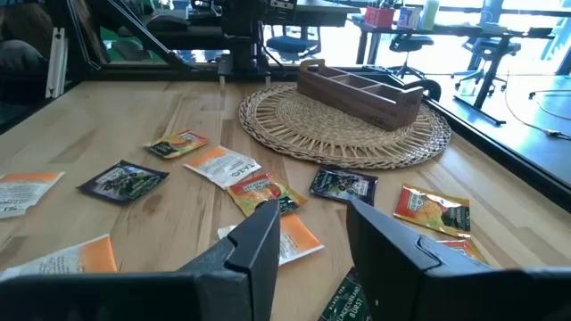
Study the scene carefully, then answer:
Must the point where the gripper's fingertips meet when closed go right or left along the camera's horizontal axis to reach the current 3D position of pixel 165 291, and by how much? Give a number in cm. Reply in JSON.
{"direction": "left", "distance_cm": 2.5}

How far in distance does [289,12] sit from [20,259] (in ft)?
1.675

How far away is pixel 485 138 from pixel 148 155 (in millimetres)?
507

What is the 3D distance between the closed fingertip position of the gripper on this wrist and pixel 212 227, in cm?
20.3

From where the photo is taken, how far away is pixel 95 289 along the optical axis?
34 millimetres

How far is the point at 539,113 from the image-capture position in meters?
2.980

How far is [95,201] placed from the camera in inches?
12.18

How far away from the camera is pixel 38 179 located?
0.328 metres

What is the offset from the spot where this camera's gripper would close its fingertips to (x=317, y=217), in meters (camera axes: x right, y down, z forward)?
(0.018, 0.039, 0.199)

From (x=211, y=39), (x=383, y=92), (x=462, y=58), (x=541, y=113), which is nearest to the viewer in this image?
(x=383, y=92)

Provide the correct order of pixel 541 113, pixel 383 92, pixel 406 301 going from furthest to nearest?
1. pixel 541 113
2. pixel 383 92
3. pixel 406 301

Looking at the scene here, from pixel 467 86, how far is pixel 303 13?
341.5 centimetres

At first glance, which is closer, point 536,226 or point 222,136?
point 536,226

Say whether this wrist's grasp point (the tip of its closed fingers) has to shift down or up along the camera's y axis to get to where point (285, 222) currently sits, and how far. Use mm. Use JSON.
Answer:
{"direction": "down", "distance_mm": 43}

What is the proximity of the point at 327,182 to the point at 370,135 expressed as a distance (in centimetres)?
15.4

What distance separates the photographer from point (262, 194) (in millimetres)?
328

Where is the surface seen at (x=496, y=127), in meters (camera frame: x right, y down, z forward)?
(1.906, -0.322, 2.652)

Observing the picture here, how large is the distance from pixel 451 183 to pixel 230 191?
0.280 m

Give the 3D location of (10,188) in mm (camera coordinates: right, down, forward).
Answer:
(-305, 28, 311)

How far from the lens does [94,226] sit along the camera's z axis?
27.9 cm

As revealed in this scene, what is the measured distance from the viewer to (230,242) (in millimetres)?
70

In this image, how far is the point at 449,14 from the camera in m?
3.371

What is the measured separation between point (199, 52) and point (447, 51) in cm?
372.5

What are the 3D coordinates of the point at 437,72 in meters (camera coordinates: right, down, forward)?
(1.894, -1.161, 3.702)

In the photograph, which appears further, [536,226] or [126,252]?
[536,226]

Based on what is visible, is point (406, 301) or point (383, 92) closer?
point (406, 301)

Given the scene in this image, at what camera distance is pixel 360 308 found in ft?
0.721
